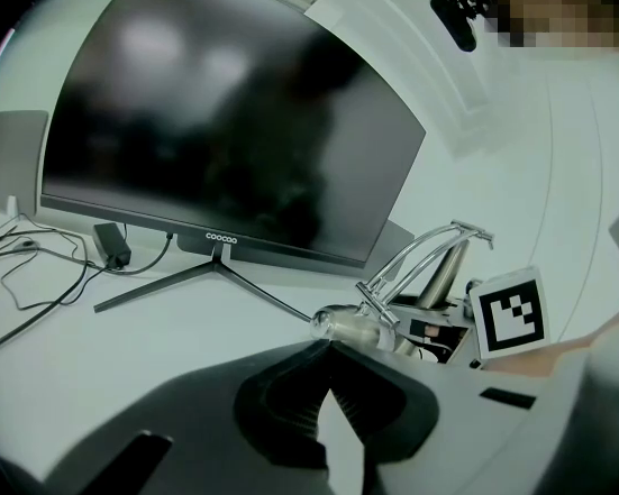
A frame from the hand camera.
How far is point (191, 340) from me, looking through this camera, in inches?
The camera is 6.8 in from point (191, 340).
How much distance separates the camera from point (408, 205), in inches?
It's 25.0 in away.
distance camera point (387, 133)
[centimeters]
Somewhere near 26.3 cm.
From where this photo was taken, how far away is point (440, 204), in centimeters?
Point (440, 204) sits about 74.0 cm away.
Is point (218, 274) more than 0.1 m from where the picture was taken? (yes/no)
yes
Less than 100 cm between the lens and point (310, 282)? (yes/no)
yes
